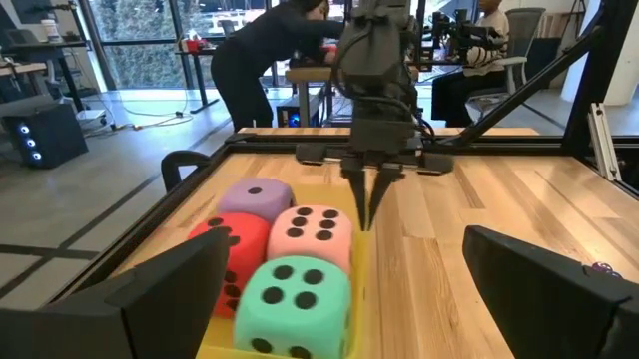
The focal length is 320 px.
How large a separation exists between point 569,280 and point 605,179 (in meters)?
0.65

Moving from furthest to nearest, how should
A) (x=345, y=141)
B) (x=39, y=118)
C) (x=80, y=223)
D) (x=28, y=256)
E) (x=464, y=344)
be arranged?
(x=39, y=118)
(x=80, y=223)
(x=28, y=256)
(x=345, y=141)
(x=464, y=344)

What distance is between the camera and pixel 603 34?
54.5 centimetres

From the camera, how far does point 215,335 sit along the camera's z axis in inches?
12.12

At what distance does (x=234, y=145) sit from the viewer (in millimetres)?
746

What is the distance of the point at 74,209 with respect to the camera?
2263 millimetres

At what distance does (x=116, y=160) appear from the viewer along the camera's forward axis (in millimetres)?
3053

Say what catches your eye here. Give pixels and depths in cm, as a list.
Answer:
- table [308, 75]: 188.5 cm

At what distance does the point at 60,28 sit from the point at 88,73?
1.08 metres

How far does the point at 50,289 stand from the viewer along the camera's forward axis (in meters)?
1.57

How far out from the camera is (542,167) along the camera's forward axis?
60.7 cm

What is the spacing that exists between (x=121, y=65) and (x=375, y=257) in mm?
5667

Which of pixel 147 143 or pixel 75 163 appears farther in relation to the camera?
pixel 147 143

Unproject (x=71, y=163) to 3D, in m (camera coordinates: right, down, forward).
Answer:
(-2.383, -0.189, 3.049)

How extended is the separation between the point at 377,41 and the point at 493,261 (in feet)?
0.89

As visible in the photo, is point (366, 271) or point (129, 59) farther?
point (129, 59)

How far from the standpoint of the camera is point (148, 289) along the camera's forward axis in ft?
0.21

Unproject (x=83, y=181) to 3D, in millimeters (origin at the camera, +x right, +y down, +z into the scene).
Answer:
(-1978, -7, 2660)
